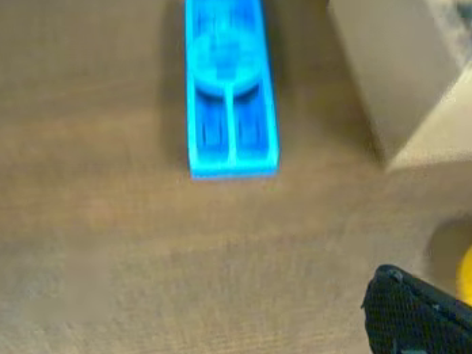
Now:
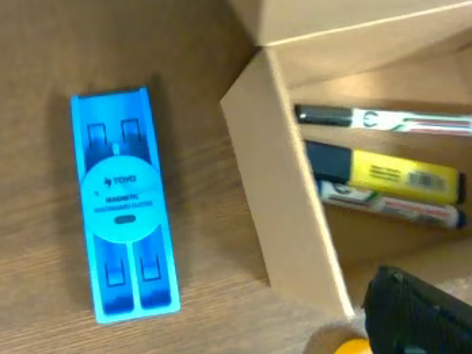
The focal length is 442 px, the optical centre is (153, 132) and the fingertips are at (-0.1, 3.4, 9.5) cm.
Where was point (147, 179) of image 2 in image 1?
[250, 45]
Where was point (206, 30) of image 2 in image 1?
out of view
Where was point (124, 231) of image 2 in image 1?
[225, 83]
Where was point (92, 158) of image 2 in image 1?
[200, 30]
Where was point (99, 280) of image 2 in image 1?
[196, 127]
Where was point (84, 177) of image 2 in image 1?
[191, 42]
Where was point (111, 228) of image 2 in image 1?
[213, 81]
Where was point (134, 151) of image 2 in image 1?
[240, 28]
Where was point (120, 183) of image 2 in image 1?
[224, 49]
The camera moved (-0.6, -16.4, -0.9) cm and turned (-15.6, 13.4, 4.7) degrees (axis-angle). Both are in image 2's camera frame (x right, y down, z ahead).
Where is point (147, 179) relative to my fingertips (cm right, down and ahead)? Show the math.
Same point in image 1: (250, 45)
Lens distortion: small
Corrected for the turn = (250, 45) rotated by (15.6, -13.4, -4.7) degrees = (136, -91)
Disparity in y = -91 − 179 = -270 px
Pixels from centre = -91 − 132 = -223 px
Depth = (focal length × move down − pixels from centre × move ahead) / disparity = (442 × (-16.4) − (-223) × (-0.9)) / (-270) = (-7248.8 − 200.7) / (-270) = -7449.5 / (-270) = 27.6 cm
Right of the camera = (x − centre x) × depth / focal length = (147 − 153) × 27.6 / 442 = -0.4 cm
Down from the camera = (y − centre y) × depth / focal length = (179 − 132) × 27.6 / 442 = 2.9 cm
From the fingertips = (right, down, depth) − fingertips = (-0.4, 2.9, 27.6) − (-0.1, 3.4, 9.5) = (-0.3, -0.5, 18.1) cm
If I closed now, would that point be between the fingertips? no
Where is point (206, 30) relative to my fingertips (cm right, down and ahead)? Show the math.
Same point in image 1: out of view, so can't triangulate
Depth ≈ 32.3 cm
Right of the camera = (x − centre x) × depth / focal length = (206 − 153) × 32.3 / 442 = 3.9 cm
Down from the camera = (y − centre y) × depth / focal length = (30 − 132) × 32.3 / 442 = -7.5 cm
From the fingertips = (right, down, depth) − fingertips = (3.9, -7.5, 32.3) − (-0.1, 3.4, 9.5) = (4.0, -10.9, 22.8) cm
If I closed now, would that point be between the fingertips? no
